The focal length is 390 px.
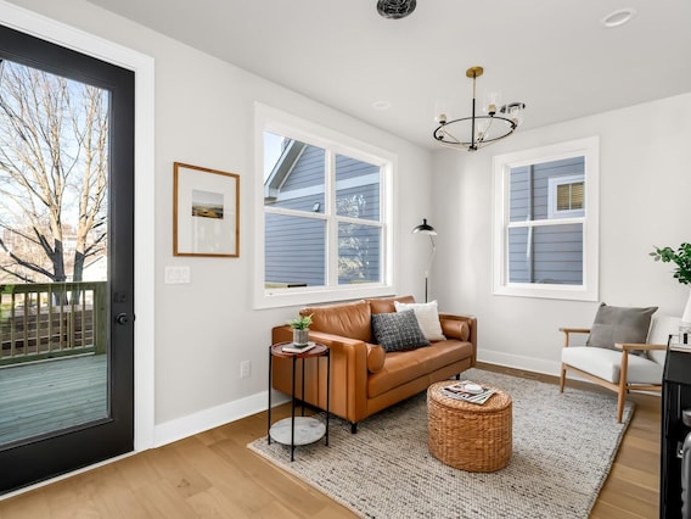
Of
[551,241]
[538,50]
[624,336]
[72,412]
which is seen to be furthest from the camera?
[551,241]

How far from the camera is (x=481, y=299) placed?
4758 mm

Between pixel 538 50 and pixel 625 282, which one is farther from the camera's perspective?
pixel 625 282

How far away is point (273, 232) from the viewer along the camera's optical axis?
11.5 ft

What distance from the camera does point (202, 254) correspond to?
2.84m

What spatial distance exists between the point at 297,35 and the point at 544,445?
3205 millimetres

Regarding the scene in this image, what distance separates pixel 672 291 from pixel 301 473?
3.57 metres

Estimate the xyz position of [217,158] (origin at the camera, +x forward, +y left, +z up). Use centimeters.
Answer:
(295, 97, 76)

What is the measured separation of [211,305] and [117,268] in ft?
2.25

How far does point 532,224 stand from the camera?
4.45 metres

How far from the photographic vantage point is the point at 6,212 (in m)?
2.09

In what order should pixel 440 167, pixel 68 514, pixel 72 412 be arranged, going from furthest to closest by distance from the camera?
pixel 440 167, pixel 72 412, pixel 68 514

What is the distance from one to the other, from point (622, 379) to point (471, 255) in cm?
217

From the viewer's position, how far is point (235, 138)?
306cm

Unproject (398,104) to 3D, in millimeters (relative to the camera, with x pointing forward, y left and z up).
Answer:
(3728, -508, 1489)

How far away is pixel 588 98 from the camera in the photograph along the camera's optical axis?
353 cm

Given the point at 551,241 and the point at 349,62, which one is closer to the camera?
the point at 349,62

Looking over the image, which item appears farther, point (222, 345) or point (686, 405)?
point (222, 345)

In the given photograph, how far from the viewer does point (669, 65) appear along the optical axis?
2.93 m

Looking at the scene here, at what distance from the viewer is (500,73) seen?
3.07 meters

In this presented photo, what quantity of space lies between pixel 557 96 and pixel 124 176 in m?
3.61

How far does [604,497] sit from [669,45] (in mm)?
2929

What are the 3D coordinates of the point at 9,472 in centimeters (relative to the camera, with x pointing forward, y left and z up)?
(206, 177, -112)
